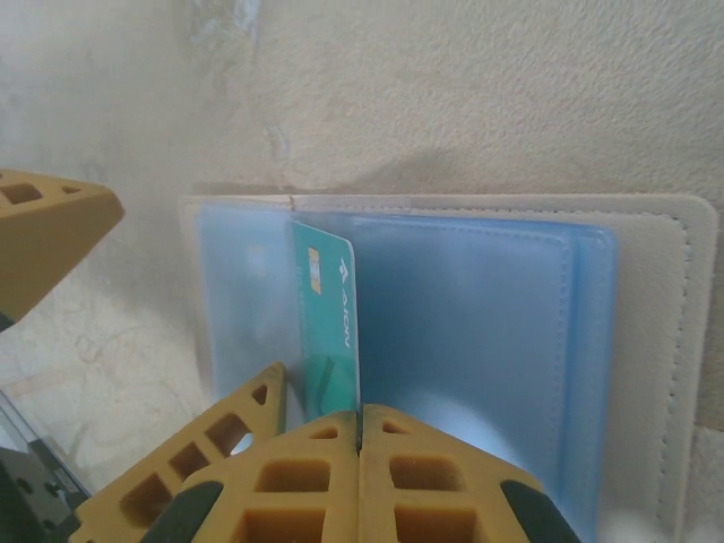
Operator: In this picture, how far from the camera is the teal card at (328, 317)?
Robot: 11 cm.
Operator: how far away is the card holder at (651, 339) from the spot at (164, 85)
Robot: 18 cm.
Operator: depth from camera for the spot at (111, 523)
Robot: 10 cm.
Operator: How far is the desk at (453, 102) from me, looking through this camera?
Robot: 10 cm.
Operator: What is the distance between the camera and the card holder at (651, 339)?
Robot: 8 cm.
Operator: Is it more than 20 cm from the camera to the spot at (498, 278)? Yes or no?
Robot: No.
